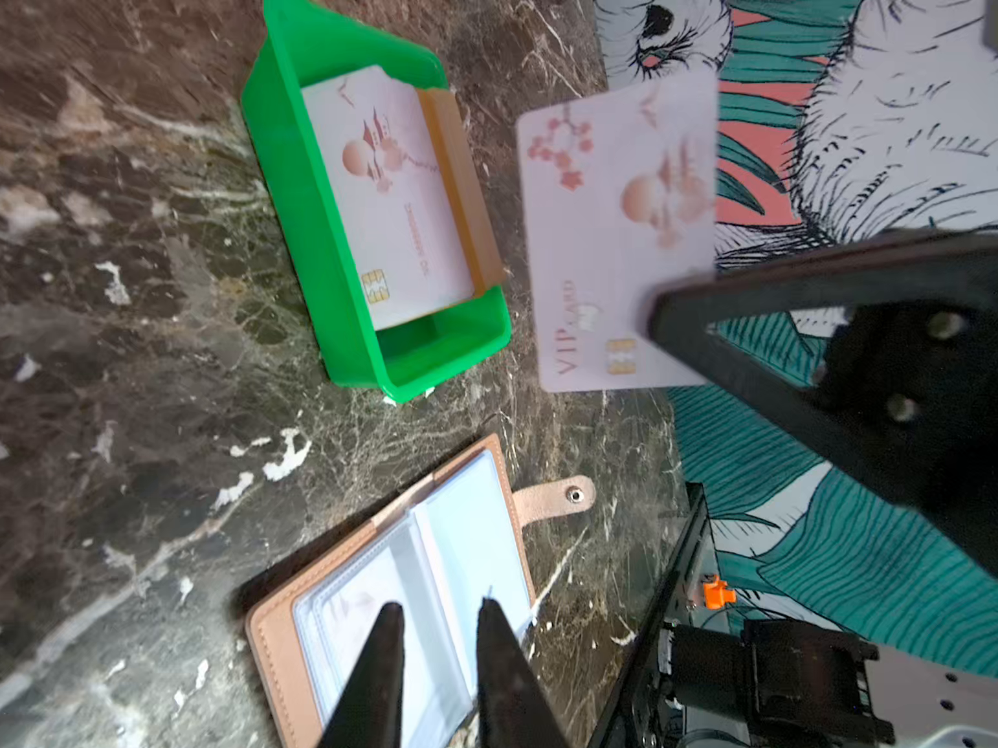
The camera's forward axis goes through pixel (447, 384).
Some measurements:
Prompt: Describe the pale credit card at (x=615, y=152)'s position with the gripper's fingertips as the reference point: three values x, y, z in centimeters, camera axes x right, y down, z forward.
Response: (5.3, -11.2, 3.3)

